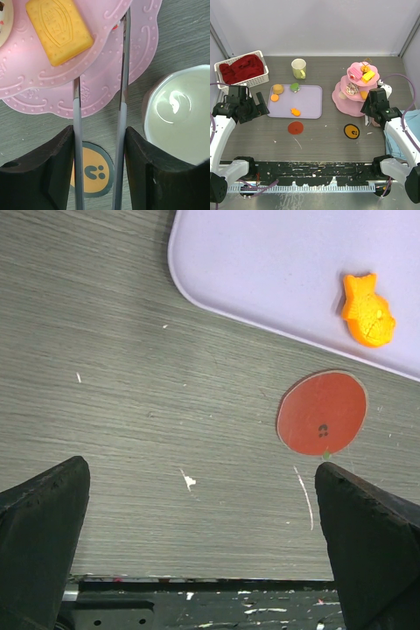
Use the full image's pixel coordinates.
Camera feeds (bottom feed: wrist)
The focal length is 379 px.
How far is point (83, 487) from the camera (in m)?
0.143
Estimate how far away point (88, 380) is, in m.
0.264
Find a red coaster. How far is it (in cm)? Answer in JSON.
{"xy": [322, 413], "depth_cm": 32.8}
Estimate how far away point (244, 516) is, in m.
0.345
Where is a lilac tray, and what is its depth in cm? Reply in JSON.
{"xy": [255, 263], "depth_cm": 26.5}
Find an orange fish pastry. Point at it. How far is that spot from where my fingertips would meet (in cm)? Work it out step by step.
Where the fingertips would meet: at (199, 467), depth ≈ 14.9 cm
Orange fish pastry: at (366, 309), depth ≈ 28.4 cm
Ahead = object depth − fingertip depth = 28.4 − 14.9 = 13.5 cm
Right of the fingertips ≈ 12.4 cm
Down from the fingertips ≈ -10.3 cm
Straight-line distance = √(ahead² + right² + down²) = √(13.5² + 12.4² + (-10.3)²) = 21.0 cm
